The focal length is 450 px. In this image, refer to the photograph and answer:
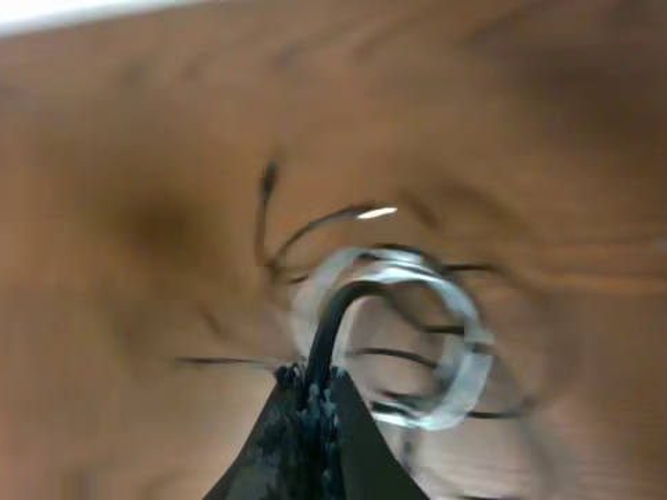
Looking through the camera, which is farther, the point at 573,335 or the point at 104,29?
the point at 104,29

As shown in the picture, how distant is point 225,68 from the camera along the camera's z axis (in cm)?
50.2

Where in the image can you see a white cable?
[459,346]

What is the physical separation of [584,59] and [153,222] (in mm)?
463

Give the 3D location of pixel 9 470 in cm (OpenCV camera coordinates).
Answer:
(-37.7, 25.6, 49.6)

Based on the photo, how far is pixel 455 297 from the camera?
42.3cm

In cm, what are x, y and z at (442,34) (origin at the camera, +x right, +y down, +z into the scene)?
(10.8, -21.6, 45.6)

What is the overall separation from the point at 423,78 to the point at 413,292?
213 mm

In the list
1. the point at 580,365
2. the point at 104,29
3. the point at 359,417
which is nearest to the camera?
the point at 359,417

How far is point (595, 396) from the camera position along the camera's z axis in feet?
1.283

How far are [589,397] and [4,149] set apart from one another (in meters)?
0.712

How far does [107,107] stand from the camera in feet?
1.739

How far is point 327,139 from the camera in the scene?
1.533 feet

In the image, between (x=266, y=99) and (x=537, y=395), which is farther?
(x=266, y=99)

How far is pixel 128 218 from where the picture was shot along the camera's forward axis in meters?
0.505

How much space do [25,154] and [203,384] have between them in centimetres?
37.7

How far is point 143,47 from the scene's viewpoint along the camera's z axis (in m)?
0.530

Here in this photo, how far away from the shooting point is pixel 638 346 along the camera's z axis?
0.389 meters
